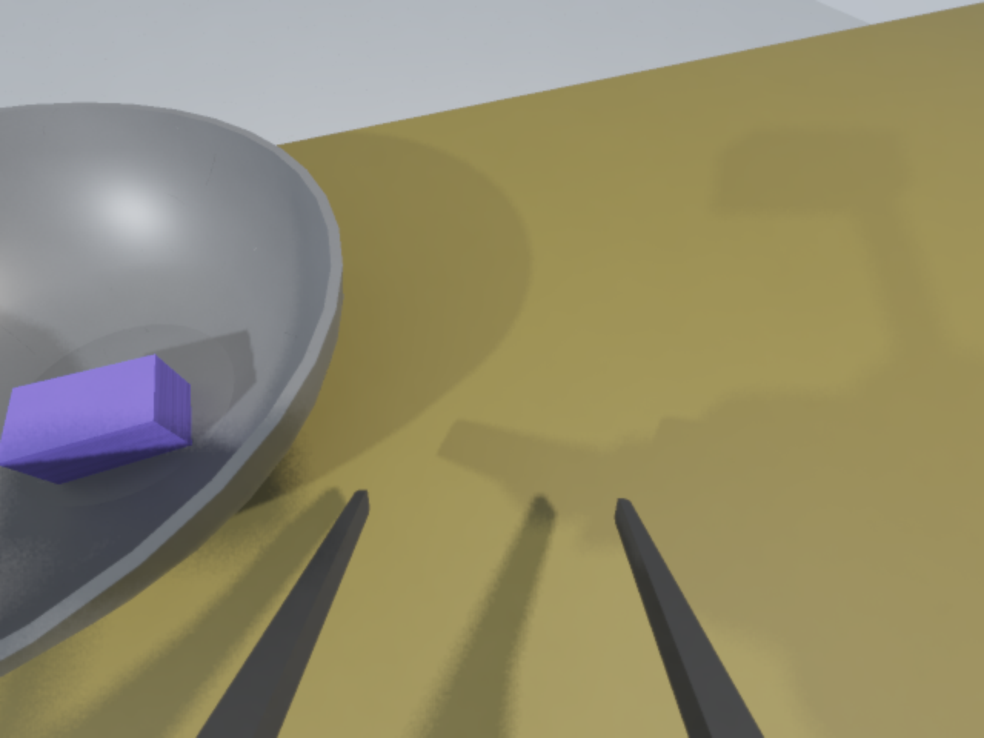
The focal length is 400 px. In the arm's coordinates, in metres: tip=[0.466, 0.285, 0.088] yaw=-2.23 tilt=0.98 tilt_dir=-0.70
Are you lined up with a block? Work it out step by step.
Block: at (96, 420)
Spot straight below the gripper: (486, 521)
Error right in the image: about -0.120 m
Error up in the image: about 0.020 m
Image right, in the arm's axes = (cos(yaw), sin(yaw)) = (cos(-2.23), sin(-2.23)) = (-0.612, -0.790)
Image up, in the arm's axes = (-sin(yaw), cos(yaw)) = (0.790, -0.612)
Move = error right * image right + error up * image up = -0.120 * (-0.612, -0.790) + 0.020 * (0.790, -0.612) = (0.089, 0.083) m
New position = tip + move = (0.466, 0.285) + (0.089, 0.083) = (0.555, 0.368) m
Length of the move = sqrt(0.089^2 + 0.083^2) = 0.122 m
Lined up (within 0.02 m)? 0.122 >= 0.02, so no
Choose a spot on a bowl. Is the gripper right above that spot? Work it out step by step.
Bowl: at (171, 283)
Spot straight below the gripper: (486, 521)
Error right in the image: about -0.136 m
Error up in the image: about 0.088 m
Image right, in the arm's axes = (cos(yaw), sin(yaw)) = (cos(-2.23), sin(-2.23)) = (-0.612, -0.790)
Image up, in the arm's axes = (-sin(yaw), cos(yaw)) = (0.790, -0.612)
Move = error right * image right + error up * image up = -0.136 * (-0.612, -0.790) + 0.088 * (0.790, -0.612) = (0.153, 0.054) m
New position = tip + move = (0.466, 0.285) + (0.153, 0.054) = (0.619, 0.339) m
Length of the move = sqrt(0.153^2 + 0.054^2) = 0.162 m
Lined up (within 0.02 m)? 0.162 >= 0.02, so no
